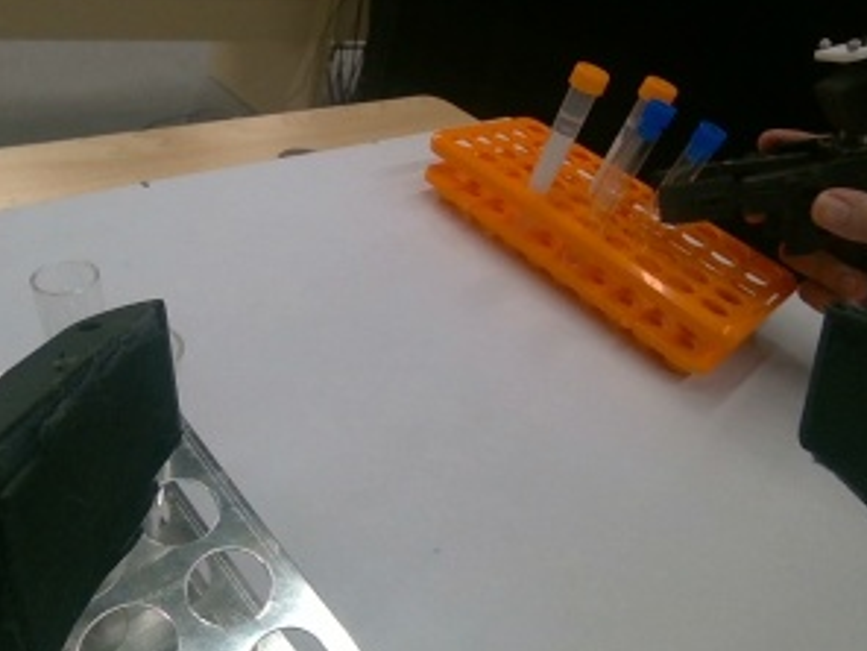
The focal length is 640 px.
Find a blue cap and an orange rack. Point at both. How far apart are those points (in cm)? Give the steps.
Blue cap: at (657, 112), depth ≈ 35.5 cm
Orange rack: at (678, 282), depth ≈ 37.6 cm
Difference across the image ≈ 9.7 cm
Depth difference = 37.6 - 35.5 = 2.1 cm
Straight-line distance = sqrt(difference across the image^2 + depth difference^2) = sqrt(9.7^2 + 2.1^2) = 9.9 cm
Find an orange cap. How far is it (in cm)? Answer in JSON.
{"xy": [587, 80], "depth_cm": 36.9}
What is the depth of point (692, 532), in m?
0.288
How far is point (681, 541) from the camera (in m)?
0.283
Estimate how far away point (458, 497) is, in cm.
27.0
